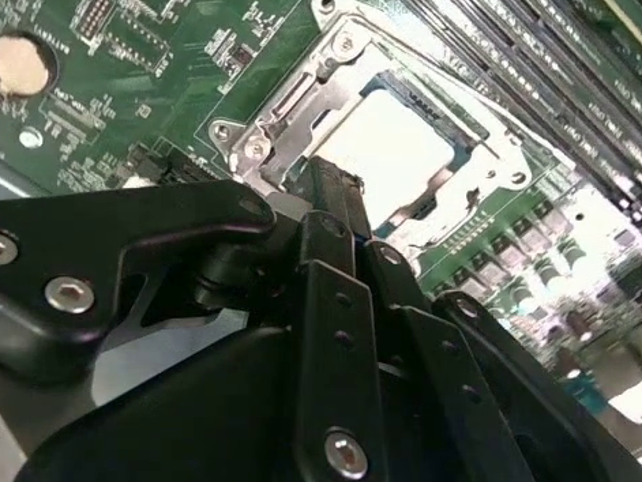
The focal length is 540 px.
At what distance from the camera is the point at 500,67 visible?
179mm

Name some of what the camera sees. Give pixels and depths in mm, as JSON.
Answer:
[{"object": "cpu", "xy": [394, 145], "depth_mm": 186}]

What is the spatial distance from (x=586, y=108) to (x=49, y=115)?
0.188 metres

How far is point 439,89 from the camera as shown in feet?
0.600

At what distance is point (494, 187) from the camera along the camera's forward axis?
20.2 cm

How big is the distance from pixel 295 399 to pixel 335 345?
0.014 metres

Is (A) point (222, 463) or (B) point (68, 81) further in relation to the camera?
(B) point (68, 81)

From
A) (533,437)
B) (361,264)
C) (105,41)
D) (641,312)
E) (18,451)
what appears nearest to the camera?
(18,451)

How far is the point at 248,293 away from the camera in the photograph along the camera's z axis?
0.369 feet

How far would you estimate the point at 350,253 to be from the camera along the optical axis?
11.9cm

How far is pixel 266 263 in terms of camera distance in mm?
112

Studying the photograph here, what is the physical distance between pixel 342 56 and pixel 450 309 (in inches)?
3.67

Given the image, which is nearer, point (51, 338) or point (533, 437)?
point (51, 338)

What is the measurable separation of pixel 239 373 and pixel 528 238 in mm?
163

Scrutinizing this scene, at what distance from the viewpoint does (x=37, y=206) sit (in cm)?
7.8

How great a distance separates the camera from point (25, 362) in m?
0.065

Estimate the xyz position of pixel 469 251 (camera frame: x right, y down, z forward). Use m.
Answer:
(0.060, 0.004, 0.222)

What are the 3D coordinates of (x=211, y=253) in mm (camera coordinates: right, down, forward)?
(-21, 3, 105)
